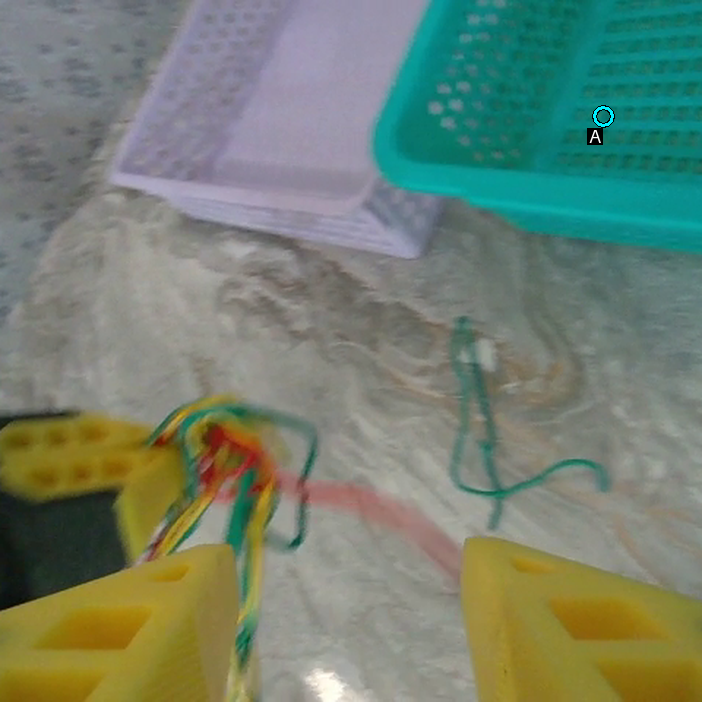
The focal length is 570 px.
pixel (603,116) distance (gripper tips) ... 31.9 centimeters
